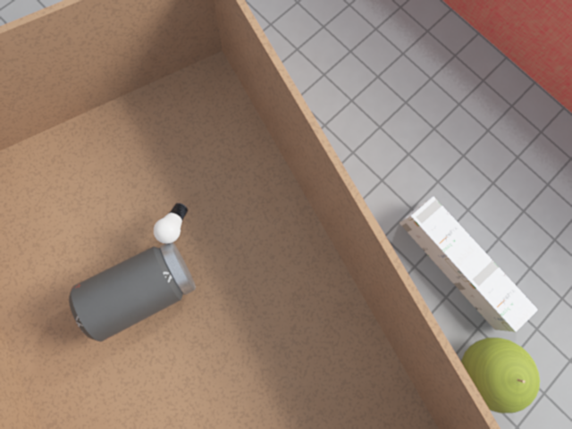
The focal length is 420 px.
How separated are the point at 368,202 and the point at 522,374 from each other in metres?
0.250

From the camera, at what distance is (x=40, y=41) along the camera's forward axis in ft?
1.344

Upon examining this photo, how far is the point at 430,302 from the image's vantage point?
51.9 cm

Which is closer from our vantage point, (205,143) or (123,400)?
(123,400)

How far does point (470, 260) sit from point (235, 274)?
10.85 inches

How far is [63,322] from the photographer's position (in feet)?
1.603

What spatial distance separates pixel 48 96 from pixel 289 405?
448mm

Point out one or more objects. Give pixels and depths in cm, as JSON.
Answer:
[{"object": "bulb", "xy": [171, 224], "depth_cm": 45.0}, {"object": "jar", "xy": [130, 291], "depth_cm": 43.0}, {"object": "box", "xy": [468, 266], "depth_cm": 48.5}]

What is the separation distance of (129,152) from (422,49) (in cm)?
42.3

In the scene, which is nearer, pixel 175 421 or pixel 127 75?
pixel 175 421

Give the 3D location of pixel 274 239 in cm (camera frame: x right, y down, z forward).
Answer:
(-1.4, 3.0, 52.2)

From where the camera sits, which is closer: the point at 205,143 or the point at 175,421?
the point at 175,421

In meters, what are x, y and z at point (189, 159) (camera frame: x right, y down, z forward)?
(-0.124, -0.070, 0.538)

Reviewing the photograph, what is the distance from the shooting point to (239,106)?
0.557m

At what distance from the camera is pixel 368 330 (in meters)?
0.505

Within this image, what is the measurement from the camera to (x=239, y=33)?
0.449 m

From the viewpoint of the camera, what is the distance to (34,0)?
1.894ft

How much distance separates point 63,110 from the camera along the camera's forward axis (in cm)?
51.8
